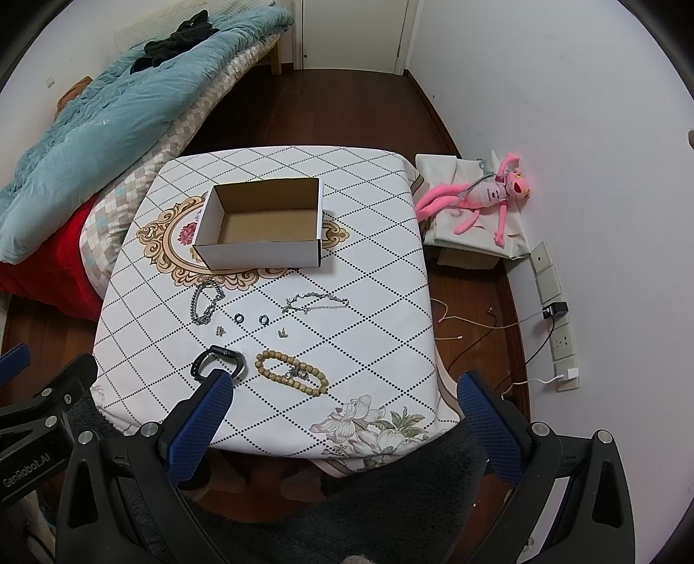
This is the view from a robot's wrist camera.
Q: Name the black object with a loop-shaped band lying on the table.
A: A wristband or fitness tracker
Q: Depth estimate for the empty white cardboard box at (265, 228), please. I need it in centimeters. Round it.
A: about 42 cm
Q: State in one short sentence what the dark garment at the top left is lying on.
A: The dark garment is lying on the blue bedding.
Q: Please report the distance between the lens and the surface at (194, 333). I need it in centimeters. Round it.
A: about 34 cm
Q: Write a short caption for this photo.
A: Jewelry and an open box on a bedroom table
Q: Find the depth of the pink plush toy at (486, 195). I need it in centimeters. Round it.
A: about 75 cm
